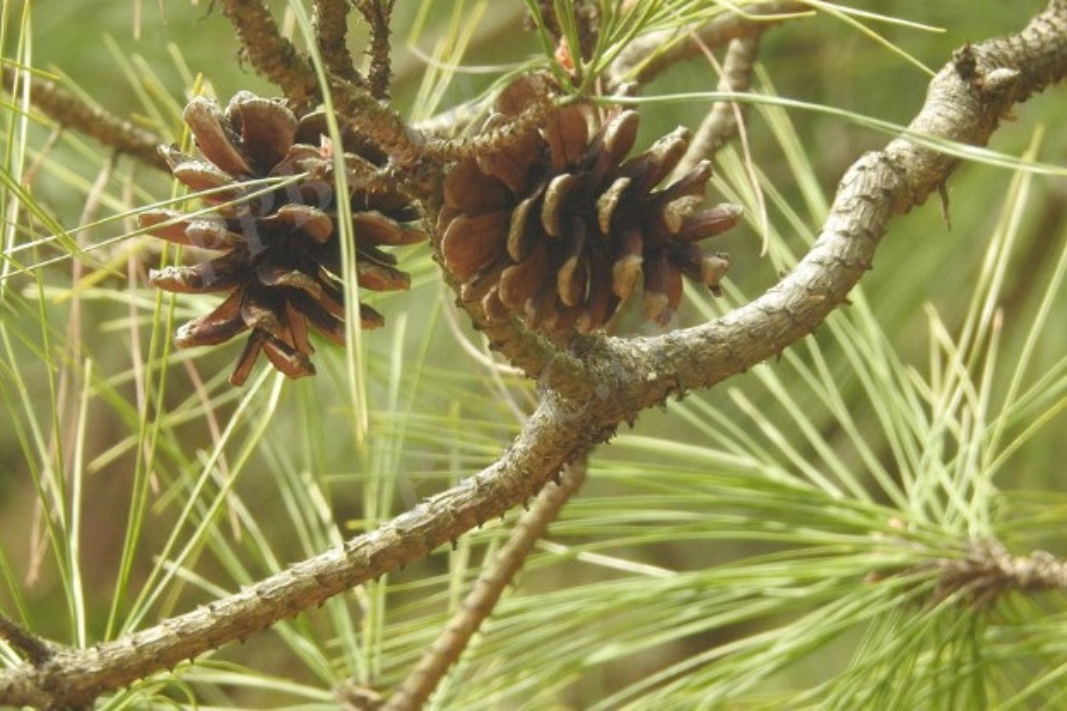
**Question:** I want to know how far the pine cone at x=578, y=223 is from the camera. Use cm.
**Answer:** 44.1

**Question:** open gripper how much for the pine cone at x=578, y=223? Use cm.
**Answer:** 6.0

